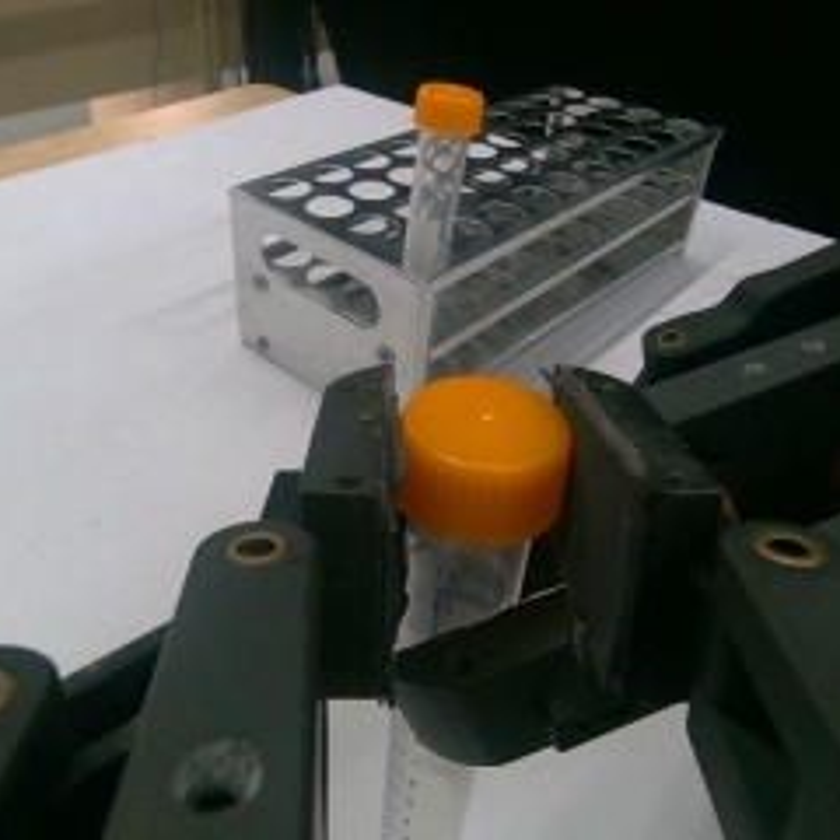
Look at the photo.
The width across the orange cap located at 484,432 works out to 0.02 metres.
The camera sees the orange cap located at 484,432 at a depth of 0.10 metres.
